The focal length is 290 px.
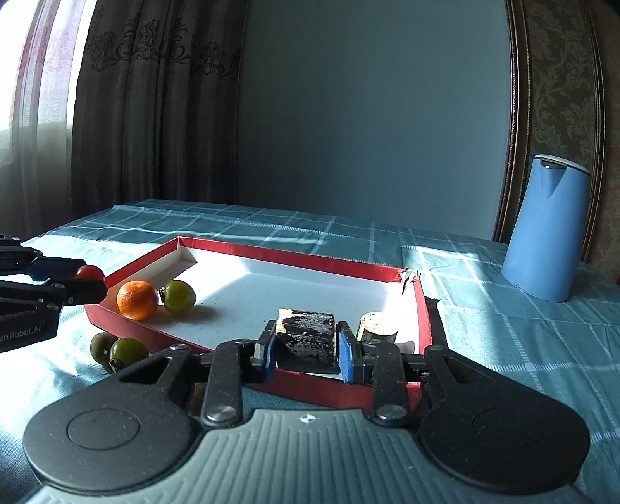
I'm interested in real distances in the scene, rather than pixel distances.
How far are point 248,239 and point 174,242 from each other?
15.0 centimetres

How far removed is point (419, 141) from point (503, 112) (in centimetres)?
37.0

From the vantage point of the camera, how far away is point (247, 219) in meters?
0.63

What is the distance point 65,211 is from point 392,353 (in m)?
1.05

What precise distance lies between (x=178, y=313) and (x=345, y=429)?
0.835 ft

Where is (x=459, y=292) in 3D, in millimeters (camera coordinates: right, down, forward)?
(213, 47, 364)

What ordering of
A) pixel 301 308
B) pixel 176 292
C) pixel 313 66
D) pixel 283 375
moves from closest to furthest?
1. pixel 283 375
2. pixel 176 292
3. pixel 301 308
4. pixel 313 66

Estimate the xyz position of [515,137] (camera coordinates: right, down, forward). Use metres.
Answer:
(0.704, -0.408, 0.725)

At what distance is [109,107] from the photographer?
76.9cm

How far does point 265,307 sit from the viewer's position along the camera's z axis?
0.31 m

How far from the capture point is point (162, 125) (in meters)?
0.98

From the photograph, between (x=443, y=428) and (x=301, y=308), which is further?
(x=301, y=308)

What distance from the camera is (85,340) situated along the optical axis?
0.21m

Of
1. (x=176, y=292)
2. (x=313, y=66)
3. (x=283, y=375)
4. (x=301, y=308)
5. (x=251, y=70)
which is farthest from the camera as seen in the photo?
(x=251, y=70)

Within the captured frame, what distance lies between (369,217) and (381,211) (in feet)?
0.19

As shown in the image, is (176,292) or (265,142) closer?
(176,292)

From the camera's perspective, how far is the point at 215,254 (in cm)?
38.3

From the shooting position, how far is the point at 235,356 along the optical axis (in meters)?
0.09

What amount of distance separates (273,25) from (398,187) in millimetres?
1018

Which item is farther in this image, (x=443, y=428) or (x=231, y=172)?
(x=231, y=172)

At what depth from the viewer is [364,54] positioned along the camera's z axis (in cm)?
97.3

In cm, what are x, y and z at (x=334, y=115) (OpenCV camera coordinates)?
(11.9, -60.3, 112.0)

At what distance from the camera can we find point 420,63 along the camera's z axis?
2.907 feet
